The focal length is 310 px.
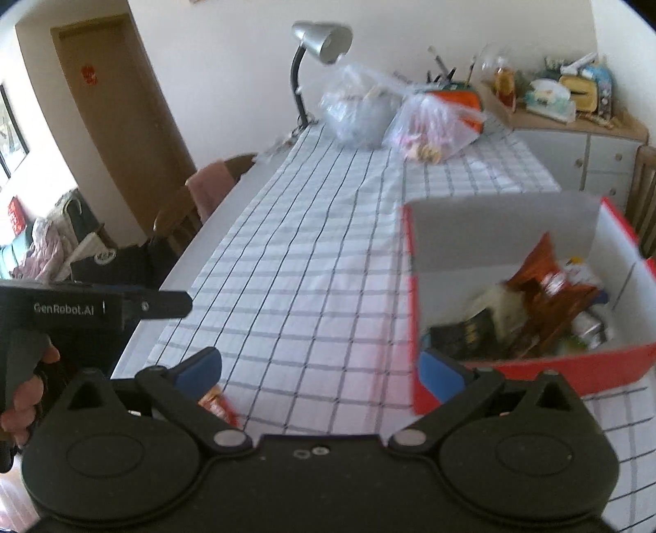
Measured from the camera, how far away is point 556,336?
0.23m

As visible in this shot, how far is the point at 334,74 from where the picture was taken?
2.300 ft

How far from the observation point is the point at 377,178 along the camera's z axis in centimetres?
61.1

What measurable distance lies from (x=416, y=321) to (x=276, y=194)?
1.816 ft

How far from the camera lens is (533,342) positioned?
241 millimetres

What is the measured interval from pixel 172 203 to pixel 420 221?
0.78 m

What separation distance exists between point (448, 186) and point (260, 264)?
1.259 feet

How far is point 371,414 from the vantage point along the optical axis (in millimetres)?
281

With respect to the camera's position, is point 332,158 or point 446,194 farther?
point 332,158

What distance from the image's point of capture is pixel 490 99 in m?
0.74

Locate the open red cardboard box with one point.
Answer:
[418, 295]

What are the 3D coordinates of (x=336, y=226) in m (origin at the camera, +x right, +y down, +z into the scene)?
(0.024, -0.094, 0.532)

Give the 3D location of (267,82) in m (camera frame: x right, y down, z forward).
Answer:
(-0.210, -0.761, 0.989)

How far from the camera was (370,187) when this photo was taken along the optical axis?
0.59m

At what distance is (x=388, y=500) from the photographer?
40 mm

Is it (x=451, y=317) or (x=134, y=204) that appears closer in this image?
(x=451, y=317)

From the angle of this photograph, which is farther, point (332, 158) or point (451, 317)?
point (332, 158)
